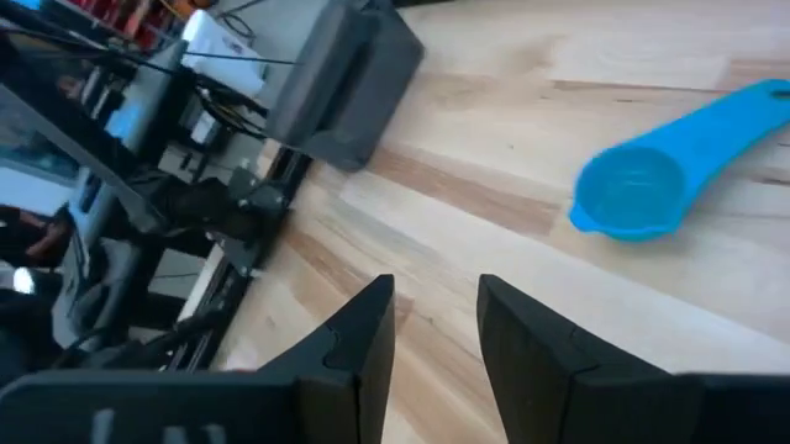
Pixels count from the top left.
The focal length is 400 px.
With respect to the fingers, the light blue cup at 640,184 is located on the right.
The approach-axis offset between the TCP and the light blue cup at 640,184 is 14.6 cm.
